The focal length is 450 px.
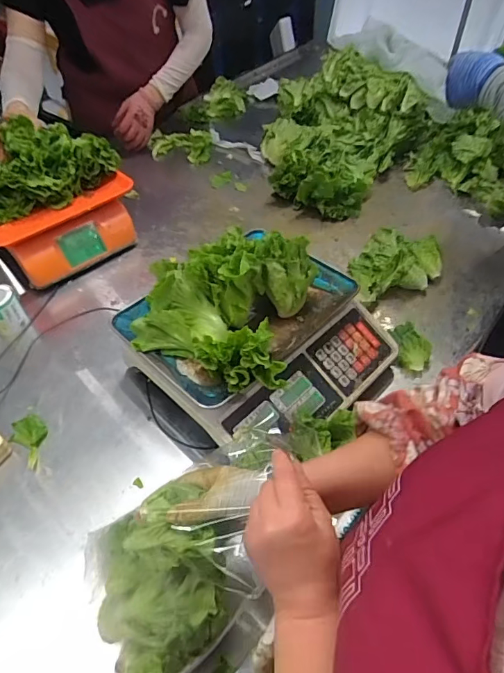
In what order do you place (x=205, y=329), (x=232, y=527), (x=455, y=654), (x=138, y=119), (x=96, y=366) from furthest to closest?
1. (x=138, y=119)
2. (x=96, y=366)
3. (x=205, y=329)
4. (x=232, y=527)
5. (x=455, y=654)

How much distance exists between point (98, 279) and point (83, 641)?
2.040 feet

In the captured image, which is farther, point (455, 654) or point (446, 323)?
point (446, 323)

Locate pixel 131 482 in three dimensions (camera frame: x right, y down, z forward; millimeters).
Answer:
(-166, 201, 626)

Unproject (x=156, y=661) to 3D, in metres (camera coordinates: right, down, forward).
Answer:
(-0.092, 0.312, 0.437)

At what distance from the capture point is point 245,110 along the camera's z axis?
136.8 cm

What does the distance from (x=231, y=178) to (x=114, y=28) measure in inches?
16.64

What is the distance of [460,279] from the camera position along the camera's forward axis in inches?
33.63

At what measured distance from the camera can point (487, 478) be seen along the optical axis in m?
0.253

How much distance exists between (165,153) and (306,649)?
118.2 centimetres

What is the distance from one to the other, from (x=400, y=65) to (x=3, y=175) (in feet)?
3.085

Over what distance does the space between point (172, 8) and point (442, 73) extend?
659 millimetres

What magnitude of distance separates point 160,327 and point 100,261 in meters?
0.374

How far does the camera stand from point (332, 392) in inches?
25.89

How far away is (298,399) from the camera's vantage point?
2.090 ft

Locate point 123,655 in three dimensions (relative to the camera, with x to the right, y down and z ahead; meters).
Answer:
(-0.125, 0.311, 0.443)

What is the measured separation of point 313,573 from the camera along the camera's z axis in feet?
1.097

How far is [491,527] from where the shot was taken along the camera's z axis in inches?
8.90

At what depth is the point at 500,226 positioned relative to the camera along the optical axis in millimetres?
949

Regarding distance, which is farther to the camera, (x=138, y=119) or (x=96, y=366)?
(x=138, y=119)

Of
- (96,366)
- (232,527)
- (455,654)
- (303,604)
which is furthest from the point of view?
(96,366)

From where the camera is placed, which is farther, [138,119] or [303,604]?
[138,119]

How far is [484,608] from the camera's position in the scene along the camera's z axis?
0.204 m
